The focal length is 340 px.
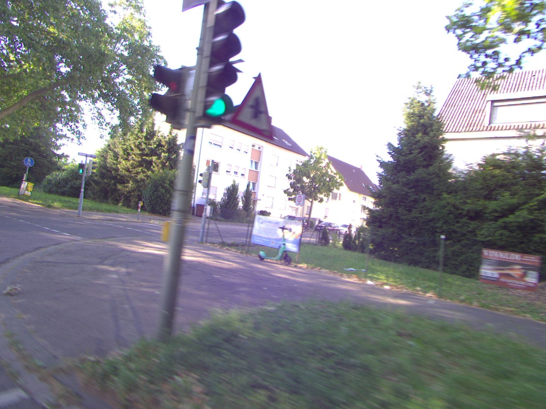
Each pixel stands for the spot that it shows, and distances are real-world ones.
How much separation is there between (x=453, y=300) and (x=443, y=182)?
8574 millimetres

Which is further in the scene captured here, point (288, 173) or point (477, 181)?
point (288, 173)

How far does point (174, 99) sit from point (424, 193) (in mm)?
15429

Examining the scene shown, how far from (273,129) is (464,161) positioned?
1788 centimetres

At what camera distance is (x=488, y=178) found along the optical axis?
14.2m

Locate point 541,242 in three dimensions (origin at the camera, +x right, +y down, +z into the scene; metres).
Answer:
(10.38, 1.43, 12.62)

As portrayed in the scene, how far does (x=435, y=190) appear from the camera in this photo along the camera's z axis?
15.8m

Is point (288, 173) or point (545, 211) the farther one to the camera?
point (288, 173)

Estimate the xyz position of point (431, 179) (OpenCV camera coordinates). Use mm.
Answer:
(7513, -1140, 15735)

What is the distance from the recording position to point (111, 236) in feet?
42.3

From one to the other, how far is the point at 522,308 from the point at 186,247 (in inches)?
373

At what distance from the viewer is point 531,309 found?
28.7 ft

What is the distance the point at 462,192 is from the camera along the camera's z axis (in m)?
15.0

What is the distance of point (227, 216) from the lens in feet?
113

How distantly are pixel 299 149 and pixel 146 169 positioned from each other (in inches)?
990

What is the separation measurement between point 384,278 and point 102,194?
3449cm

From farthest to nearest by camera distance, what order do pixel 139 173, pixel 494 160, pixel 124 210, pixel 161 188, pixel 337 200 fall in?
pixel 337 200
pixel 139 173
pixel 124 210
pixel 161 188
pixel 494 160

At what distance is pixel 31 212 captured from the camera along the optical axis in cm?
1830

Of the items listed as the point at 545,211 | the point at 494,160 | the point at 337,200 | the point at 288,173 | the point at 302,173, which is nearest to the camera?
the point at 545,211

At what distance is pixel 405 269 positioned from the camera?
45.6ft

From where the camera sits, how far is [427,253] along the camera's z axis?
15.8 meters

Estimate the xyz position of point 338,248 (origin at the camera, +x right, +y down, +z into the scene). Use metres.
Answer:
(4.07, 2.61, 20.57)

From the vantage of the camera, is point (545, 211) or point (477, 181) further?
point (477, 181)
